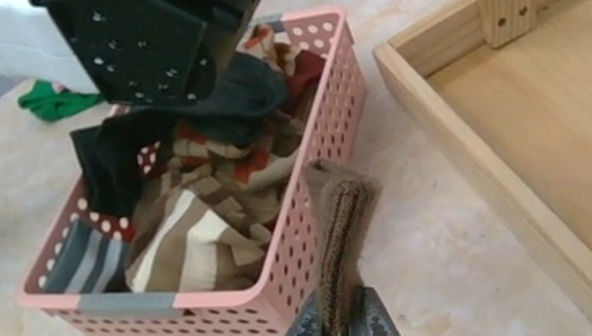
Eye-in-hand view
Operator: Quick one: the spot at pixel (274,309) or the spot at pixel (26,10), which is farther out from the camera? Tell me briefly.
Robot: Farther: the spot at pixel (274,309)
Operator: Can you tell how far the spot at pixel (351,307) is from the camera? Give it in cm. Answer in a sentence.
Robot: Its depth is about 12.7 cm.
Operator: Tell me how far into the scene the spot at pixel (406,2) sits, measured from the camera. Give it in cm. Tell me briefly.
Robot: 72.3 cm, roughly.
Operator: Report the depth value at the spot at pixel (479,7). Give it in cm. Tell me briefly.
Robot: Estimated at 59.6 cm.
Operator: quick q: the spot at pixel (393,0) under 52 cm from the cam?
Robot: No
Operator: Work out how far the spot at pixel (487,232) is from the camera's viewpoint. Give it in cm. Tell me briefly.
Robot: Close to 49.8 cm.
